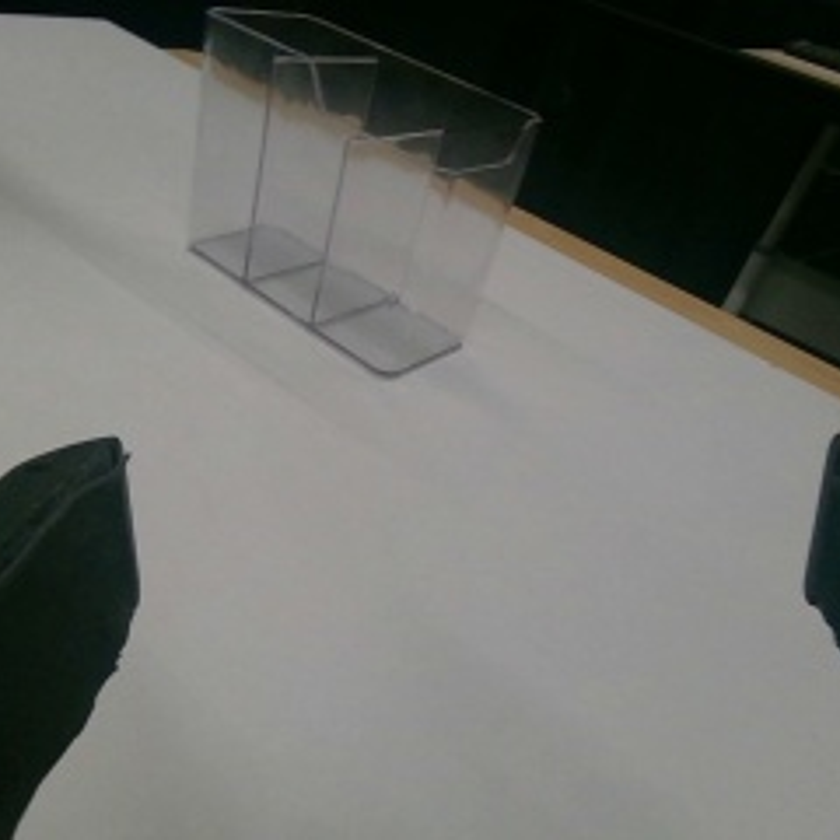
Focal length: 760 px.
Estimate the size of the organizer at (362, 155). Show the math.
Real span ≈ 13.2 cm
Edges: (199, 131), (491, 258)
Apparent span = √((491 - 199)² + (258 - 131)²) = 318 px
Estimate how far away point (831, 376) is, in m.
0.47
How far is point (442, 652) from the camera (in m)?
0.20
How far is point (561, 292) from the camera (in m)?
0.42
